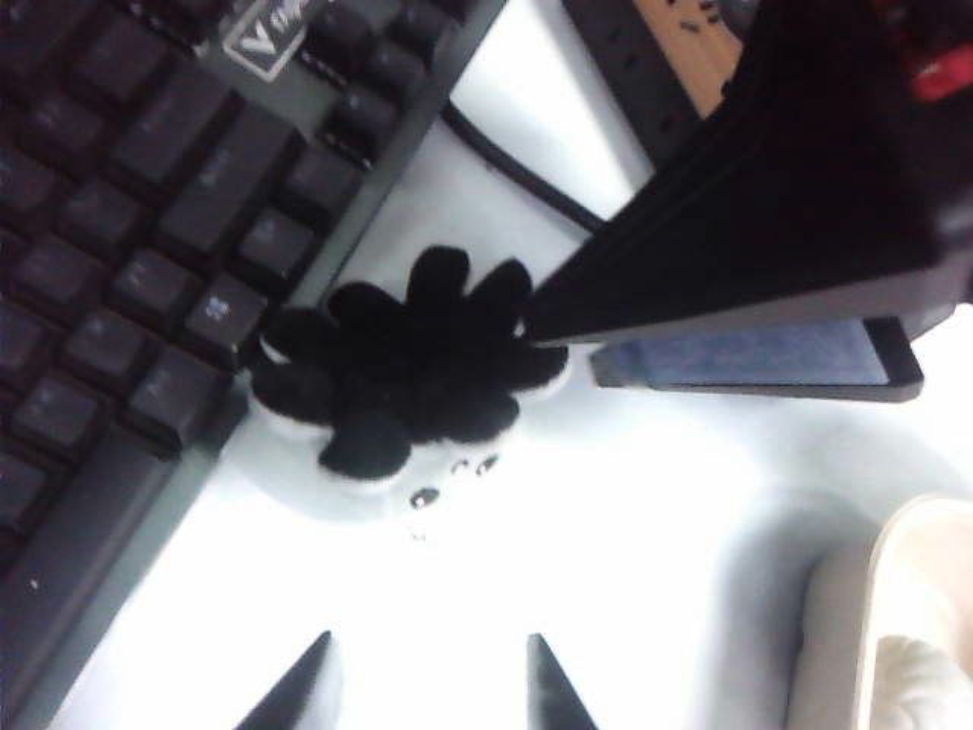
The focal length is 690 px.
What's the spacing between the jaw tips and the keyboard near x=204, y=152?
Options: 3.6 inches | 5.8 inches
5.8 inches
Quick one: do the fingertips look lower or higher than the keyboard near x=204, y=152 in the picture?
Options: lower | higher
lower
